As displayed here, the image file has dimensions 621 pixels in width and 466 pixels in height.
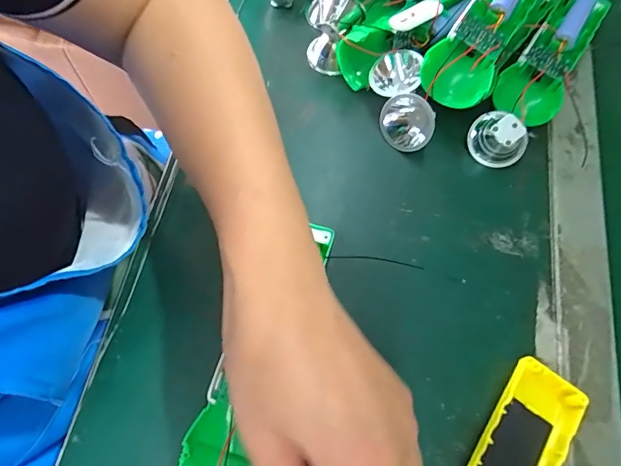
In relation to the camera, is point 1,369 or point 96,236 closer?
point 1,369

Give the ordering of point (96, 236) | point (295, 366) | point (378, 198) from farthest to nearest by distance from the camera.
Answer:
1. point (378, 198)
2. point (96, 236)
3. point (295, 366)

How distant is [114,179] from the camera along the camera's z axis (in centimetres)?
29.2

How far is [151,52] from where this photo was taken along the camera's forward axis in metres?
0.230

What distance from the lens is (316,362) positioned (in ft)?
0.554

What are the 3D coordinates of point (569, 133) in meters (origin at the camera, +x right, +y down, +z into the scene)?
(0.213, -0.082, 0.344)

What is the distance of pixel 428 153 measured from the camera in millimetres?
333

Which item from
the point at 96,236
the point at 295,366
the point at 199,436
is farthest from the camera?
the point at 96,236

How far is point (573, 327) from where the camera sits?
290mm

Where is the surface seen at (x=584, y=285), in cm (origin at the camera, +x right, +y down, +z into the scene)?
(19.5, 3.7, 30.5)

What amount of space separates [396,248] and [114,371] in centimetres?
20.7

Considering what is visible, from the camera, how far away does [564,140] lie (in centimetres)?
34.3

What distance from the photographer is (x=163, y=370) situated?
0.281m

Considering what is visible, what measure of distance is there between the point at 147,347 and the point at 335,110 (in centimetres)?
23.2

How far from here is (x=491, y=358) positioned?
28.6 cm

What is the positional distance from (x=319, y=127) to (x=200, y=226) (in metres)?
0.128

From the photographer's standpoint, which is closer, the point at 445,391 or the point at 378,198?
the point at 445,391

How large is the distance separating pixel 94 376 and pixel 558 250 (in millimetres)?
331

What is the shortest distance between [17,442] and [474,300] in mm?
340

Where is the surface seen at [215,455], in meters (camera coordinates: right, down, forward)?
(-0.056, 0.131, 0.258)

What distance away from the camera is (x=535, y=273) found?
306 mm

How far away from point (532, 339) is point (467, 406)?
6.5 cm

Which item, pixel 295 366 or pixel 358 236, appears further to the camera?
pixel 358 236
